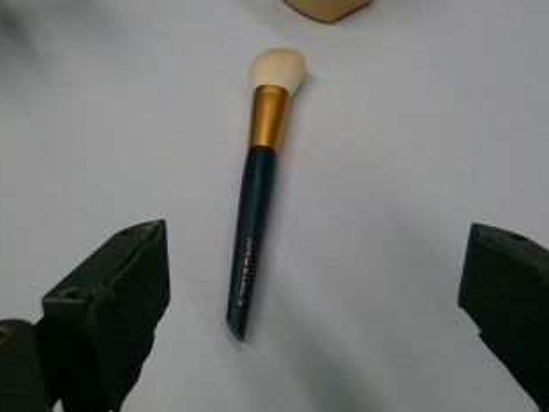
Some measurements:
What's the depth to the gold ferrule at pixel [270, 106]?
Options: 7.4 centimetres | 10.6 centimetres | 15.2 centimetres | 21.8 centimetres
21.8 centimetres

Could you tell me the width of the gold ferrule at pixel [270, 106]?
1.9 centimetres

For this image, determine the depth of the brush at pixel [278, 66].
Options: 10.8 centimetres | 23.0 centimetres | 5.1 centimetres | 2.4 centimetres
23.0 centimetres

